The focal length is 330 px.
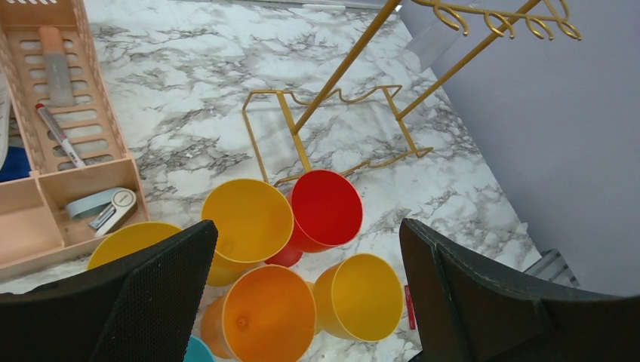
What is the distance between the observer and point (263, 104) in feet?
1.851

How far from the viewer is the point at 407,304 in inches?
20.61

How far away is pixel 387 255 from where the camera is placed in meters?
0.550

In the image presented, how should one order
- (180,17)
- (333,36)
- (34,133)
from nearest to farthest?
(34,133), (180,17), (333,36)

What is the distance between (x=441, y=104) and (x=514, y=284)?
0.795 metres

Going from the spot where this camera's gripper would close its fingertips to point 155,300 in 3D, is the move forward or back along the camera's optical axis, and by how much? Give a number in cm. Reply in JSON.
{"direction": "back", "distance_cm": 5.5}

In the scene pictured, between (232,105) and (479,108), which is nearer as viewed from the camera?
(232,105)

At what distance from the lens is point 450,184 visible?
69.1 centimetres

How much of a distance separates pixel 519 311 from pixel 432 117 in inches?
29.57

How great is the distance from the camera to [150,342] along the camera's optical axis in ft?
0.300

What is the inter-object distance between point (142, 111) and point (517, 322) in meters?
0.520

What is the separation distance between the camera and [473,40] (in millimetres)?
777

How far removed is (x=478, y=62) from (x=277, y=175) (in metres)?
0.587

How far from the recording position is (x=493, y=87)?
2.517 ft

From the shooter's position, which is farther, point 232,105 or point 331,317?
point 232,105

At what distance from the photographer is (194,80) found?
525 mm

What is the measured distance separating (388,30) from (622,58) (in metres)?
0.475

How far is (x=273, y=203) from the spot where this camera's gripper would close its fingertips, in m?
0.188

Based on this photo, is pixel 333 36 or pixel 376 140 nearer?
pixel 376 140

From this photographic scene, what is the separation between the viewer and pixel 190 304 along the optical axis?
0.119 m

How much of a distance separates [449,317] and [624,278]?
0.820m

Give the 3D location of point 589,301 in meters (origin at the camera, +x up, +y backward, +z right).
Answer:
(-0.017, -0.046, 0.038)

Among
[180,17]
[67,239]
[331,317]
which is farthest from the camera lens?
[180,17]

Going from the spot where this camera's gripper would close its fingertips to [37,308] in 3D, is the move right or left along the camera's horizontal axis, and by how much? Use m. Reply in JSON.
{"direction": "left", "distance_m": 0.042}

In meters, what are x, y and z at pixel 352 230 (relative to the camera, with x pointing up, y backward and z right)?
(-0.048, -0.348, 0.031)

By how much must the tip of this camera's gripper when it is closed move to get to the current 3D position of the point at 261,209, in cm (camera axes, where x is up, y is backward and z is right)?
(-0.7, -19.4, -5.7)

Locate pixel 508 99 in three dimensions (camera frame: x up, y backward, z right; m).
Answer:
(0.197, -0.748, 0.427)
